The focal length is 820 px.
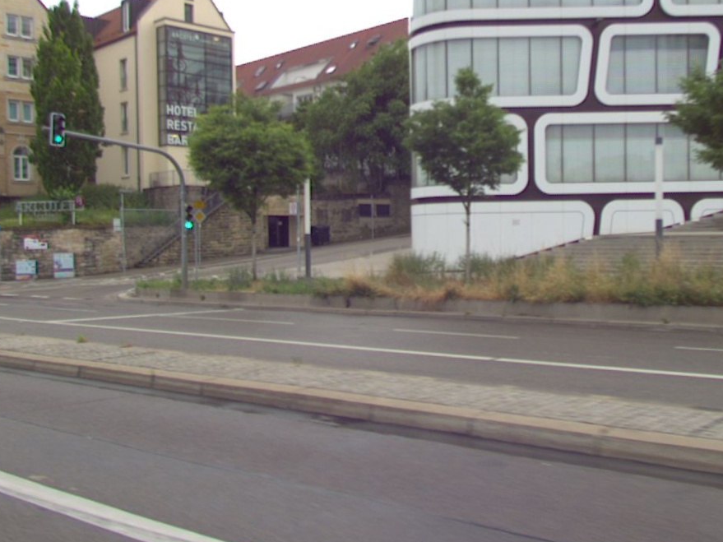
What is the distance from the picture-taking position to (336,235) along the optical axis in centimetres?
6152

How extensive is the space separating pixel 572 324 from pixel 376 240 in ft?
144

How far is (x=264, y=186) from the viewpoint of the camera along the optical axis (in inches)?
1089

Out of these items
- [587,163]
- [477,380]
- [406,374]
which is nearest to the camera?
[477,380]

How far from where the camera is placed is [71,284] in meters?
45.8

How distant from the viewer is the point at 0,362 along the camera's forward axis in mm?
11847

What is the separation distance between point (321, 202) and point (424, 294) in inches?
1559

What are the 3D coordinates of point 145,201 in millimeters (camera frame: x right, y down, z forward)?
(-14662, -4631, 56368)

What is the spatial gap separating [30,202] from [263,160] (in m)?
34.6

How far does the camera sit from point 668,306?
57.9ft

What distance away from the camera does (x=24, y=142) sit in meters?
58.1

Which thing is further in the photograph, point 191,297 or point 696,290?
point 191,297

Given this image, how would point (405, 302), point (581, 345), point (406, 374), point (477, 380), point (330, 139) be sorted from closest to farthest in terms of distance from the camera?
1. point (477, 380)
2. point (406, 374)
3. point (581, 345)
4. point (405, 302)
5. point (330, 139)

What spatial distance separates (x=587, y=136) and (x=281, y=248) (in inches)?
1221

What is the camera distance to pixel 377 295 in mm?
22834

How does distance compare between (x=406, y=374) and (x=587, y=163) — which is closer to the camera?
(x=406, y=374)

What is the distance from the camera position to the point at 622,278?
20.3m

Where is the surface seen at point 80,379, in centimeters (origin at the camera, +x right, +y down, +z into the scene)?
(-351, 132, 1043)

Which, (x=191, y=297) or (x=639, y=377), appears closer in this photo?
(x=639, y=377)

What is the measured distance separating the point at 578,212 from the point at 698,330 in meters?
17.3

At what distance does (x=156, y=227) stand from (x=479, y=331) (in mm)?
38942

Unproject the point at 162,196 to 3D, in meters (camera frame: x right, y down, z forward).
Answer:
(-13.24, -4.84, 54.91)

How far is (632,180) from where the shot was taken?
33.4 m
